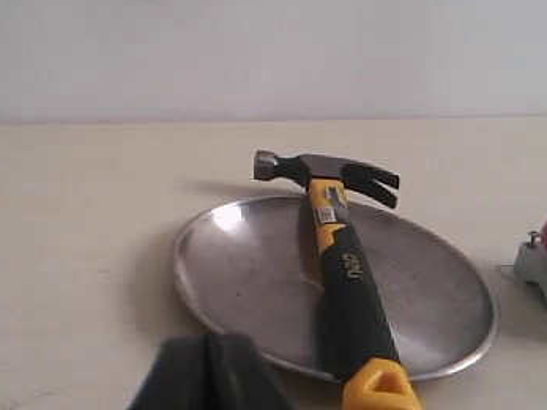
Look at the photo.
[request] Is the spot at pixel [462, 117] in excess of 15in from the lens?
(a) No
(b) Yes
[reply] b
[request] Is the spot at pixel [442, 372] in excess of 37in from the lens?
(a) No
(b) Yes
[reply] a
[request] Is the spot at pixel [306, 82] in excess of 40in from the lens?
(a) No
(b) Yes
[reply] a
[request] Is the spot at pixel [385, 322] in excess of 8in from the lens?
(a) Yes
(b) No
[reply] a
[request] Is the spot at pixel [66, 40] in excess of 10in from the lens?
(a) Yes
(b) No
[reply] a
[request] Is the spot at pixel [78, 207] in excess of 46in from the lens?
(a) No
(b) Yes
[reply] a
